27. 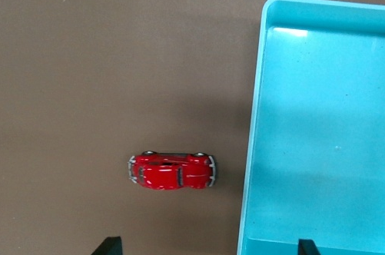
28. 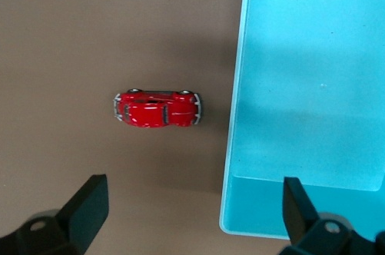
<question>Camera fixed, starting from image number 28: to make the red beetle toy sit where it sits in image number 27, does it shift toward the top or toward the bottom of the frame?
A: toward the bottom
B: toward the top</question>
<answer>A</answer>
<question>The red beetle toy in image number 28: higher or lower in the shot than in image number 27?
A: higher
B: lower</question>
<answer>A</answer>
